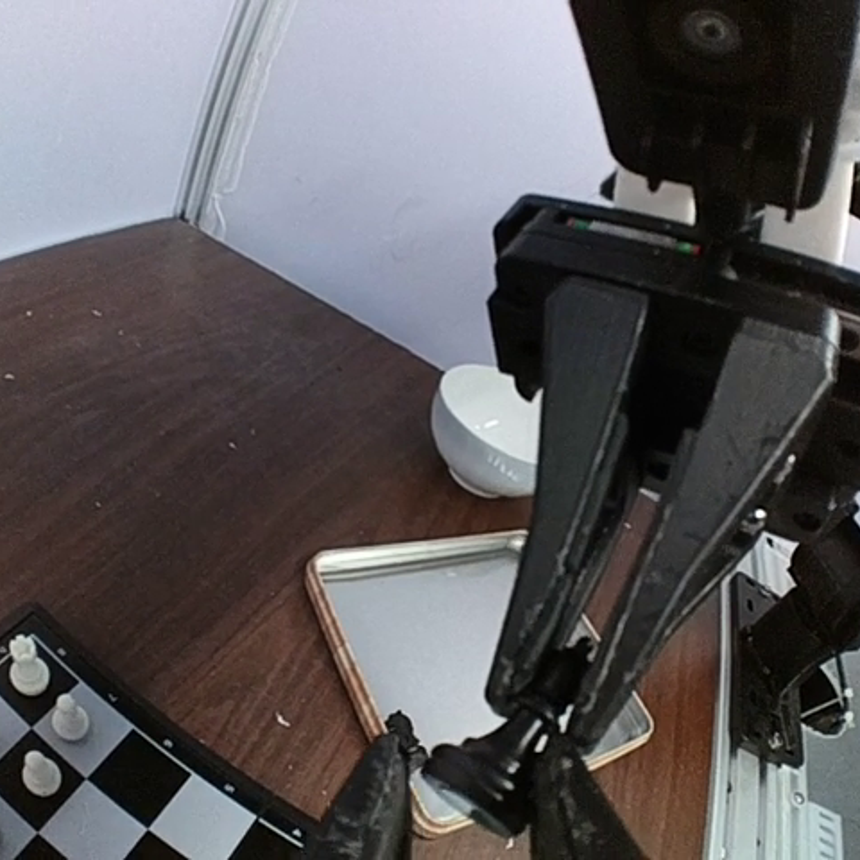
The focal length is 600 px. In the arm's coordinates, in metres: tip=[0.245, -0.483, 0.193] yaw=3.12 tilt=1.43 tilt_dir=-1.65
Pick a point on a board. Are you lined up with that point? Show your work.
Board: at (146, 792)
Going straight down, the gripper lands at: (472, 760)
Gap right in the picture ≈ -0.071 m
Gap up in the picture ≈ 0.033 m, after correcting for the viewing angle (in raw pixels, the point is below the landing spot)
Picture right, in the arm's axes = (cos(yaw), sin(yaw)) = (cos(3.12), sin(3.12)) = (-1.000, 0.022)
Picture up, in the arm's axes = (-sin(yaw), cos(yaw)) = (-0.022, -1.000)
Move = gap right * picture right + gap up * picture up = -0.071 * (-1.000, 0.022) + 0.033 * (-0.022, -1.000) = (0.070, -0.035) m
Target = tip + move = (0.245, -0.483) + (0.070, -0.035) = (0.315, -0.518) m
Distance to move = sqrt(0.070^2 + (-0.035)^2) = 0.078 m
Lined up (within 0.02 m)? 0.078 >= 0.02, so no
